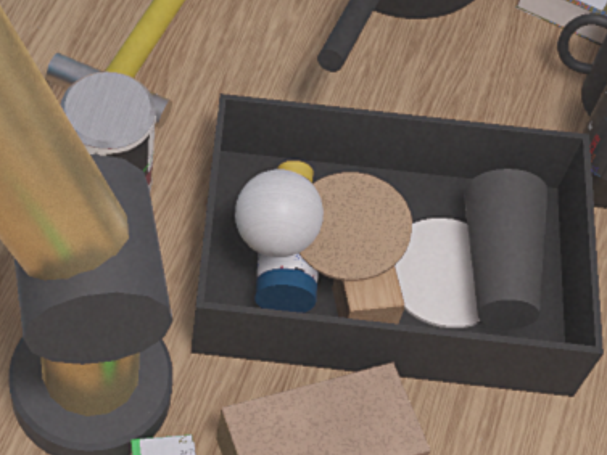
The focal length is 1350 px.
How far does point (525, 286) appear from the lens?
1.053 metres

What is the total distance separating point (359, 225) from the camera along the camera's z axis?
3.486ft

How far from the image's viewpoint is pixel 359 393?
0.991 metres

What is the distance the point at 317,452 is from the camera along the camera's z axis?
0.962 m

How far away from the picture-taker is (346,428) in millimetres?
975

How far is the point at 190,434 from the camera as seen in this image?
0.979 meters

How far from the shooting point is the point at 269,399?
979mm

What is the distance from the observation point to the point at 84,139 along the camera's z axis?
101.8 cm

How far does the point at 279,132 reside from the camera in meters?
1.130
